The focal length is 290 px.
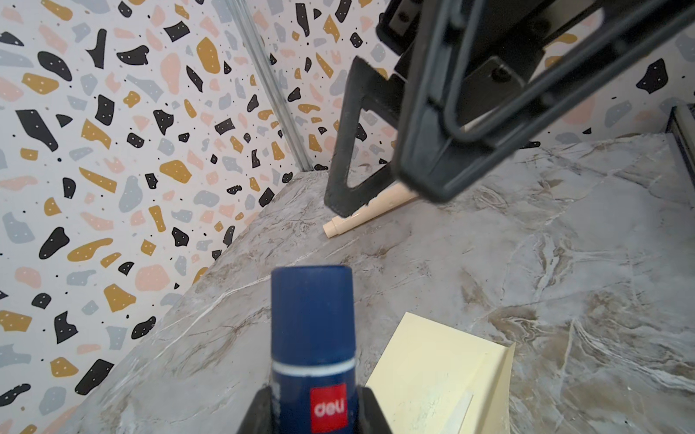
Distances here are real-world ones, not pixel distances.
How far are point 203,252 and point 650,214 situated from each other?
28.19 inches

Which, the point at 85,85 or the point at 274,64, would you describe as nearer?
the point at 85,85

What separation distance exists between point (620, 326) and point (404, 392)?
20.3 centimetres

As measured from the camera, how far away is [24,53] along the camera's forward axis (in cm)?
39.9

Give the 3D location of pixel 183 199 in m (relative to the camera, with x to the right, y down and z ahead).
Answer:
(-0.347, -0.033, 0.590)

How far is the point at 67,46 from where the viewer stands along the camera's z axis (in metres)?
0.438

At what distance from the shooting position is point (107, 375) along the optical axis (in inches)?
17.35

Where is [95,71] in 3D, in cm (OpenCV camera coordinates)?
(-42.2, -22.6, 46.8)

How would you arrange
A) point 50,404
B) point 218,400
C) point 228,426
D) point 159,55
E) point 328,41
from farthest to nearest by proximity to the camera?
point 328,41 > point 159,55 > point 50,404 > point 218,400 > point 228,426

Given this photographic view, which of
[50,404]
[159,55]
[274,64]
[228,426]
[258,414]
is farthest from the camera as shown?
[274,64]

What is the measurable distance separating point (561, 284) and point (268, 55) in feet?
2.433

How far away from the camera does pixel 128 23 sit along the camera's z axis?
0.511 m

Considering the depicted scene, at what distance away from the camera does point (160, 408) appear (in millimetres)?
360

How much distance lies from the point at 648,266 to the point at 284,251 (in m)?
0.483

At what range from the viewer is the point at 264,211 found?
71.9 centimetres

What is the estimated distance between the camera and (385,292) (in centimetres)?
40.0

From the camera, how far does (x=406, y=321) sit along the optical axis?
1.163 ft

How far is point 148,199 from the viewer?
0.531 meters

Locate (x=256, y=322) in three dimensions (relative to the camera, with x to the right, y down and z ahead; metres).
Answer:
(-0.142, 0.154, 0.431)

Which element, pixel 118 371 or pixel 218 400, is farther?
pixel 118 371

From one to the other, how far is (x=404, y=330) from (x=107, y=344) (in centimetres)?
51.4

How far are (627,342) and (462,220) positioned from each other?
224 millimetres

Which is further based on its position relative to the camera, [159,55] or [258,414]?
[159,55]
